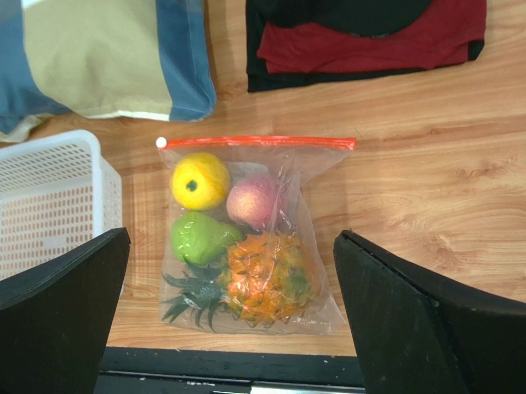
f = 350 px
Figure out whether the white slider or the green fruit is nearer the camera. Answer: the green fruit
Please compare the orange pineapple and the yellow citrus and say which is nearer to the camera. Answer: the orange pineapple
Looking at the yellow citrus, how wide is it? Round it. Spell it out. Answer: eight centimetres
